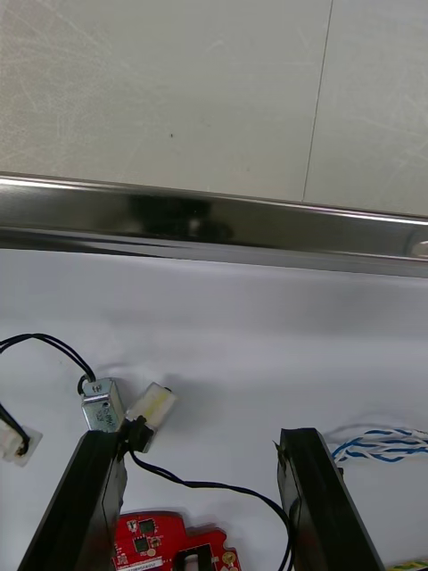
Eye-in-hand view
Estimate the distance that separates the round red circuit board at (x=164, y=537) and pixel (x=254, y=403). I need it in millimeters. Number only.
72
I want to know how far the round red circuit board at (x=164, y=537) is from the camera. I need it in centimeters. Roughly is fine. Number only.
15
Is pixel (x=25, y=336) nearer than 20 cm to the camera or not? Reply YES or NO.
YES
